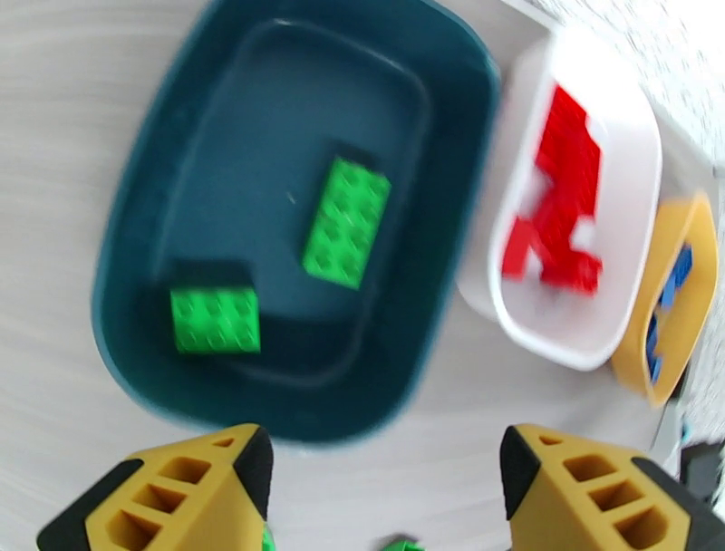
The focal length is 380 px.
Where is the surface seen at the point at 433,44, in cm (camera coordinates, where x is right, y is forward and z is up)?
(3.6, 19.3, 13.3)

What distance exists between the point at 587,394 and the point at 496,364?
157mm

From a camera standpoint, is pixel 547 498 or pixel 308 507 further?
pixel 308 507

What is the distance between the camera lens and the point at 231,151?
0.20 meters

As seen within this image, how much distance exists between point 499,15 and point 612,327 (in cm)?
27.8

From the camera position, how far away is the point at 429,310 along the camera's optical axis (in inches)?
7.40

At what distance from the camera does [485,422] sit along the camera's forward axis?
28.9cm

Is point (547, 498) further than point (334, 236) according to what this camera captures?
No

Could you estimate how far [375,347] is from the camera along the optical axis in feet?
0.73

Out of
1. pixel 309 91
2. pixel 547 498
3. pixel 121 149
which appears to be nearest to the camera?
pixel 547 498

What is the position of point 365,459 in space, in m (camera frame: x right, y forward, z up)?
(-0.005, 0.251, -0.136)

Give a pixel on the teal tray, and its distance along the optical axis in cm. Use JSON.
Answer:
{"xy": [126, 271], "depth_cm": 15.3}

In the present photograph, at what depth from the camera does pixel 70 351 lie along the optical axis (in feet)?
0.56

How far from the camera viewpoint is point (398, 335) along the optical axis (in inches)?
8.10

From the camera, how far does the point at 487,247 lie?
0.20 m

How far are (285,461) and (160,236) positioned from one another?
0.543 feet

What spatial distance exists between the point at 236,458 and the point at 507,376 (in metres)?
0.27

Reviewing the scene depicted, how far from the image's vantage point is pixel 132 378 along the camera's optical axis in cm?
13.9
